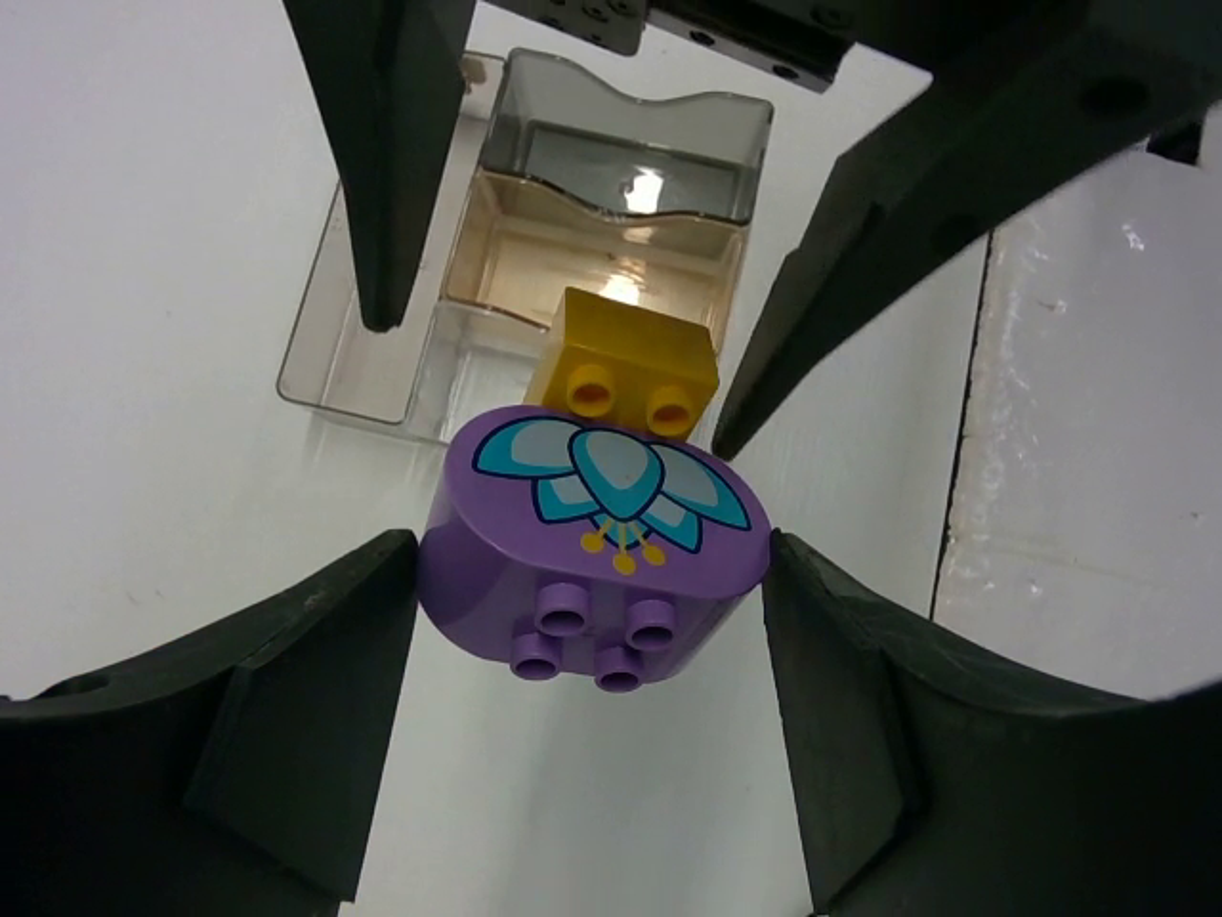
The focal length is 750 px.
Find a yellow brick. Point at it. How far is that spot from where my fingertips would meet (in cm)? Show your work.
Where the fingertips would meet: at (586, 551), depth ≈ 14.9 cm
Yellow brick: at (621, 363), depth ≈ 14.1 cm
Ahead = object depth − fingertip depth = 14.1 − 14.9 = -0.8 cm
Right of the fingertips ≈ 0.7 cm
Down from the fingertips ≈ -3.6 cm
Total distance = √(ahead² + right² + down²) = √((-0.8)² + 0.7² + (-3.6)²) = 3.8 cm
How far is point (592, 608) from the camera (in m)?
0.13
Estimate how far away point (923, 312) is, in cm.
47.9
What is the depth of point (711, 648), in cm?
45.2
